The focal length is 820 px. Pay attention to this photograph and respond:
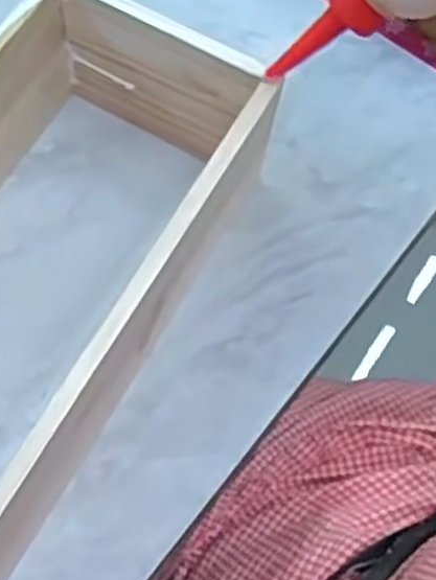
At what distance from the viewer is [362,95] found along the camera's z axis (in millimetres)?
484

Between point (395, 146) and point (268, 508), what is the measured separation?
0.700ft

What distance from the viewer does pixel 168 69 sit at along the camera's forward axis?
402 millimetres

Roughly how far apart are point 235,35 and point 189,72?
113 millimetres

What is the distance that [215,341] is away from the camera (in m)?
0.41

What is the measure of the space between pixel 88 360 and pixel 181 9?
27.3 centimetres

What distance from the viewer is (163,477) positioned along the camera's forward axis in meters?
0.38

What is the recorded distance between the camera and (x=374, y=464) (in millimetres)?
435

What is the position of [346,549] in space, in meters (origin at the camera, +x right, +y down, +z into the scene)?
(0.059, 0.120, 0.380)

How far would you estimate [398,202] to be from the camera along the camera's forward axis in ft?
1.49

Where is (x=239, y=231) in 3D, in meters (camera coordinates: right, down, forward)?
(0.012, -0.032, 0.443)

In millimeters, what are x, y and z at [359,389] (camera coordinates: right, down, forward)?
(82, 58, 479)

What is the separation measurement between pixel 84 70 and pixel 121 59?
34mm

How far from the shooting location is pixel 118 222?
432mm

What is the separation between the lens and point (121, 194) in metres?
0.44

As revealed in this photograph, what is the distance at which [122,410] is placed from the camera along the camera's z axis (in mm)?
395

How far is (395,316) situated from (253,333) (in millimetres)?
451
